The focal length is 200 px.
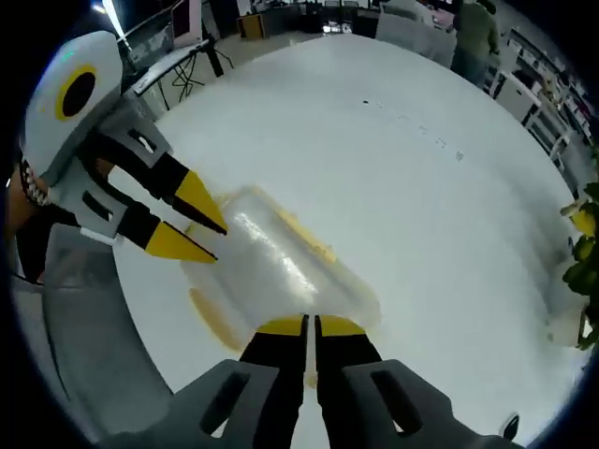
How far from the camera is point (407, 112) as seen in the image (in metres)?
0.313

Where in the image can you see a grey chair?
(84, 356)

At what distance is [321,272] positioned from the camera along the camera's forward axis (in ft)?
0.711

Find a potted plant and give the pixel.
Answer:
(586, 233)

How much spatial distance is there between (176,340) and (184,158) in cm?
31.8

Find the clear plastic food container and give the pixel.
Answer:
(281,267)

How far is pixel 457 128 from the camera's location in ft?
0.964

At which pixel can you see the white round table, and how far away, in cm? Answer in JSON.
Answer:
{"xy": [392, 139], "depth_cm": 28.3}

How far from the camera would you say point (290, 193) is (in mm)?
259

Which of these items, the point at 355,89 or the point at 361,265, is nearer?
the point at 361,265

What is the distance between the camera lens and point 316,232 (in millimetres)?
235

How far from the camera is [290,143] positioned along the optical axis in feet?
0.966

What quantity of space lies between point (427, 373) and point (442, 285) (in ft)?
0.368

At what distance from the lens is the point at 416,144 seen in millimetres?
277

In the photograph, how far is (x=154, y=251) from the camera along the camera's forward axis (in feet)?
0.310

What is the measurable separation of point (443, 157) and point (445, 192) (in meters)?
0.076

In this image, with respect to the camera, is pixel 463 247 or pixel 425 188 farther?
pixel 425 188

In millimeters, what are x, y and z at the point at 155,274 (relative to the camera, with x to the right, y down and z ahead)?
(-232, 71, 232)

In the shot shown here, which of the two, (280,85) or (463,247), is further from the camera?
(280,85)

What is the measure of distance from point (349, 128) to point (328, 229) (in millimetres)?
186

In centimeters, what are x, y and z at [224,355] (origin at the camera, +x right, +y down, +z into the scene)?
(-9.9, 15.3, 18.5)
